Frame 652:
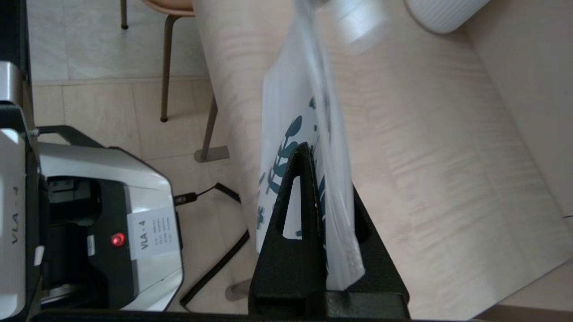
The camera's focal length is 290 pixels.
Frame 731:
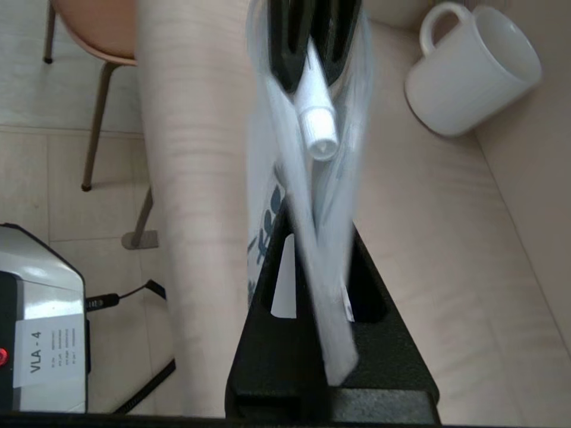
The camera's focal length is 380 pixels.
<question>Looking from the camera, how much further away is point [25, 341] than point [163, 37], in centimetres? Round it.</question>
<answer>Behind point [163, 37], at a greater camera distance, sits point [25, 341], by 27 cm.</answer>
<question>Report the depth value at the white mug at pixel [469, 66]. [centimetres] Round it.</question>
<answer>The camera depth at the white mug at pixel [469, 66] is 35 cm.</answer>
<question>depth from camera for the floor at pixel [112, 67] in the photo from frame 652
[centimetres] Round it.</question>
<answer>Along the camera's viewing axis, the floor at pixel [112, 67] in the photo from frame 652 is 101 cm out.</answer>
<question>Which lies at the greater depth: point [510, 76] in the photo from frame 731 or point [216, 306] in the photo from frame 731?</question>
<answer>Between point [510, 76] in the photo from frame 731 and point [216, 306] in the photo from frame 731, the greater distance from the camera belongs to point [510, 76] in the photo from frame 731.</answer>
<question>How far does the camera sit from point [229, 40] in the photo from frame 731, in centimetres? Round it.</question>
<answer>Point [229, 40] in the photo from frame 731 appears at a camera distance of 33 cm.</answer>
